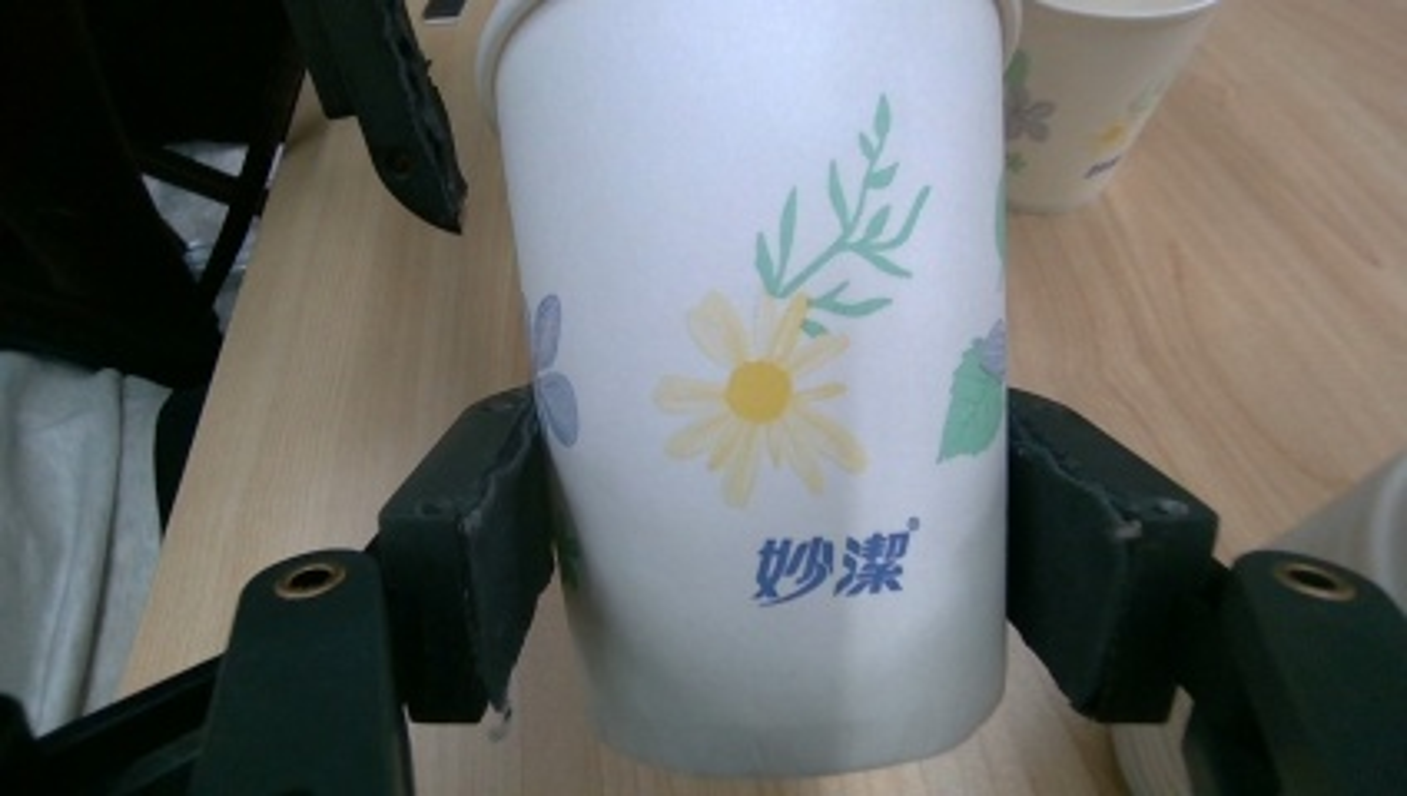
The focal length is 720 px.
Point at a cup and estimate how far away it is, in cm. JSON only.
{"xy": [754, 157], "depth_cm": 6.5}
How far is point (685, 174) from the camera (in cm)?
6.6
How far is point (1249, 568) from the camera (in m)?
0.064
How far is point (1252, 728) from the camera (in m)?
0.059
